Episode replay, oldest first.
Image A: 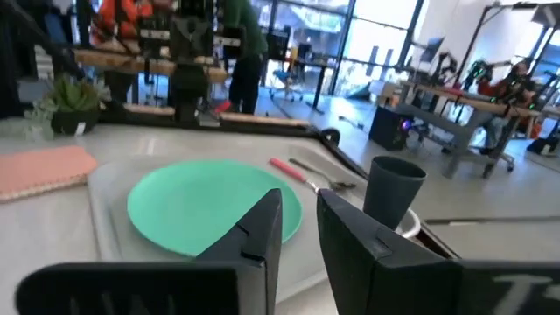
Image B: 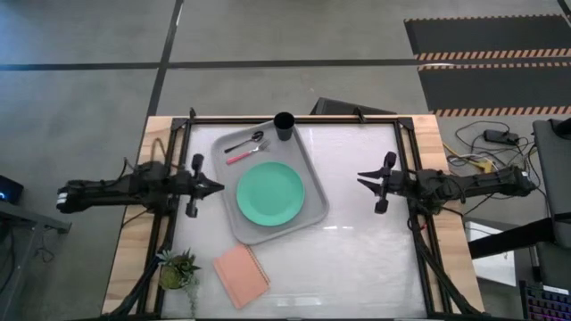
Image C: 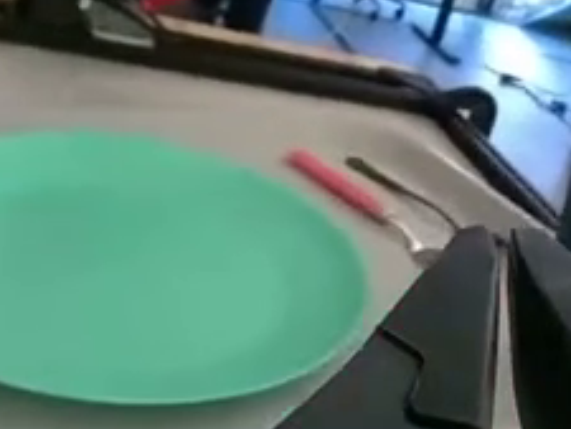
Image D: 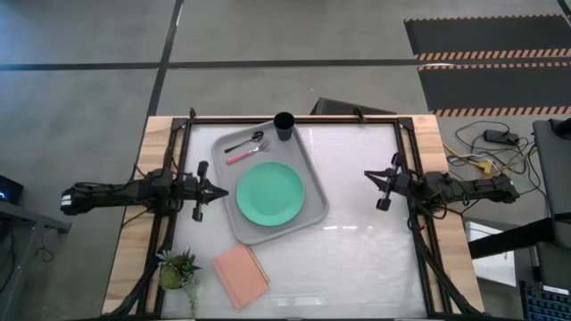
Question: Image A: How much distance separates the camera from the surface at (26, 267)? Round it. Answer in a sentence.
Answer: The camera depth at the surface at (26, 267) is 0.3 meters.

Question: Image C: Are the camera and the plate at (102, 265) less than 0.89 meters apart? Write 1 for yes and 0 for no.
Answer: 1

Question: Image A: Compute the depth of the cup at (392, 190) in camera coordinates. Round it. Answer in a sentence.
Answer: Measured from the camera, the cup at (392, 190) is 0.4 meters away.

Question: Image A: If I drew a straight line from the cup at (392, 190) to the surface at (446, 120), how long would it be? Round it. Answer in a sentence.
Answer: The distance separating the cup at (392, 190) and the surface at (446, 120) is roughly 3.3 meters.

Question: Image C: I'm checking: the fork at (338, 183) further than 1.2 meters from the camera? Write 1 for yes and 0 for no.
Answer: 0

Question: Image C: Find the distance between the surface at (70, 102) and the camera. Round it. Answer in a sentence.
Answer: The estimated depth of the surface at (70, 102) from the camera is 0.6 meters.

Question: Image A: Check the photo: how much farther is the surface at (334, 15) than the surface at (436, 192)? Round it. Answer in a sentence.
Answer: Along the optical axis, the surface at (334, 15) is offset behind the surface at (436, 192) by 2.0 meters.

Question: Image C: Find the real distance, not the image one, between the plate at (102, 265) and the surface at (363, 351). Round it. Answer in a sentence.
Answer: The actual distance between the plate at (102, 265) and the surface at (363, 351) is close to 0.4 meters.

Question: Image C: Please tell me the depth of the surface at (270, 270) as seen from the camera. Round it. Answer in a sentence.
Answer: The estimated depth of the surface at (270, 270) from the camera is 0.5 meters.

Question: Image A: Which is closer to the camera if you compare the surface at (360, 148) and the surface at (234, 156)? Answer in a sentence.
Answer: The surface at (360, 148) and the surface at (234, 156) differ in depth, and the closer of them is the surface at (234, 156).

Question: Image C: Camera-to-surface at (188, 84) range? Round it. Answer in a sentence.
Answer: The surface at (188, 84) lies at roughly 0.7 meters from the camera.

